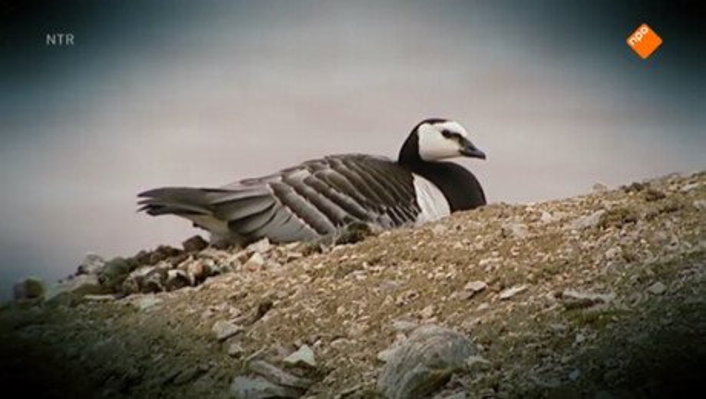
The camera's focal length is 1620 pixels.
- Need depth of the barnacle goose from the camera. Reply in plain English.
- Along the camera's viewing axis, the barnacle goose is 2.58m out.
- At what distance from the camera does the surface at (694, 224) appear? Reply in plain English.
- In this image, the depth of the surface at (694, 224) is roughly 2.18m.
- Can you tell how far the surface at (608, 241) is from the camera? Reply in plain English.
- Seen from the camera, the surface at (608, 241) lies at a depth of 2.18m.
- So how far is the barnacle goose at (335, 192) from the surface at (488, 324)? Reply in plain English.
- Measured in 3D, the distance from the barnacle goose at (335, 192) to the surface at (488, 324) is 0.57m.
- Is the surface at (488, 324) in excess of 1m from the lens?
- yes
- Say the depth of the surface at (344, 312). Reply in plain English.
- The surface at (344, 312) has a depth from the camera of 2.16m.
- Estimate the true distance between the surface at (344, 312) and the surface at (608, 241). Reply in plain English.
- From the surface at (344, 312) to the surface at (608, 241) it is 0.37m.
